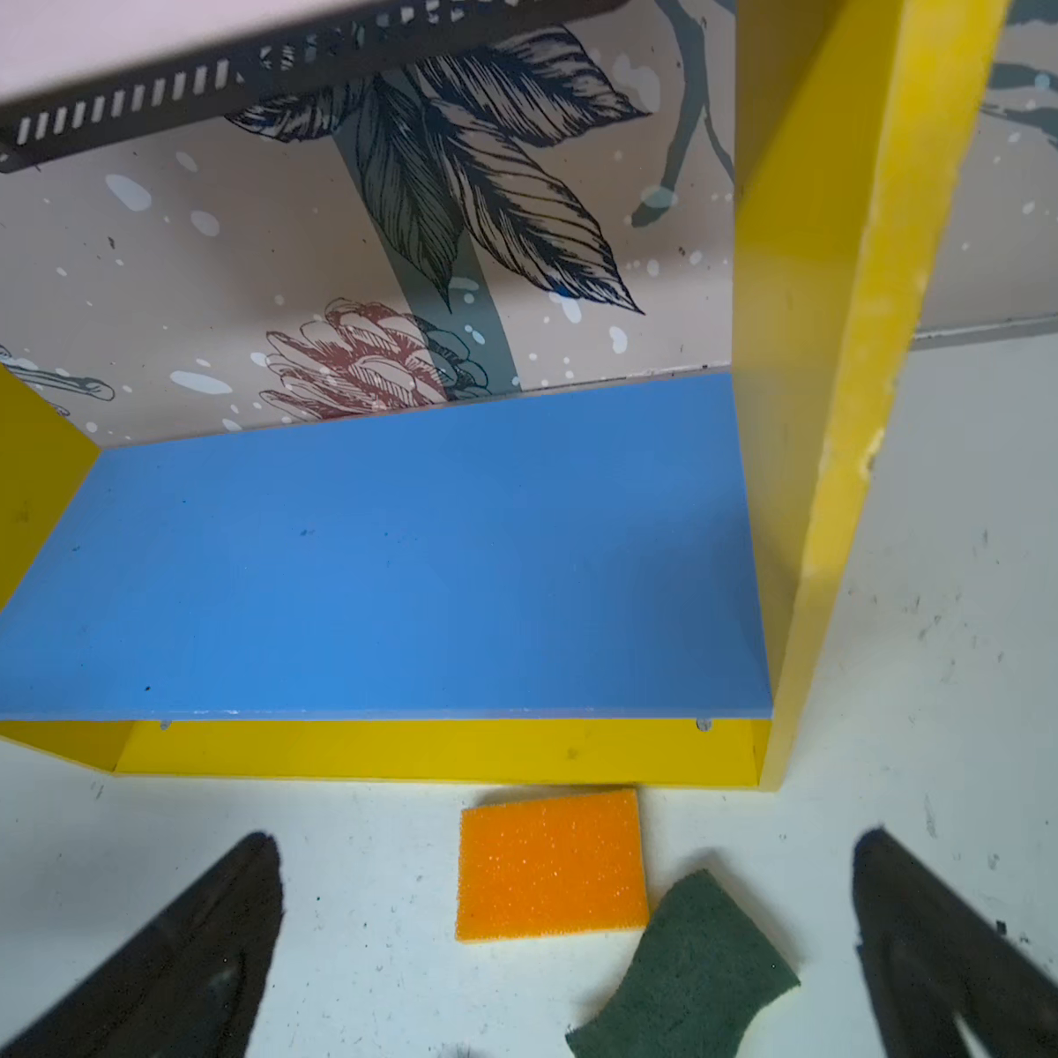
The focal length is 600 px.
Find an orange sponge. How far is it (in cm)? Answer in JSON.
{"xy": [548, 857], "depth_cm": 36.1}
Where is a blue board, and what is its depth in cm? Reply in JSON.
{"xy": [495, 556], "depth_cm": 33.7}
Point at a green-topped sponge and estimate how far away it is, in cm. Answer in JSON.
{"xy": [707, 972], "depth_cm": 31.2}
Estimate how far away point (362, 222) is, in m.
0.535
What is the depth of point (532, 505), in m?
0.351
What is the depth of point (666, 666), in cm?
28.1
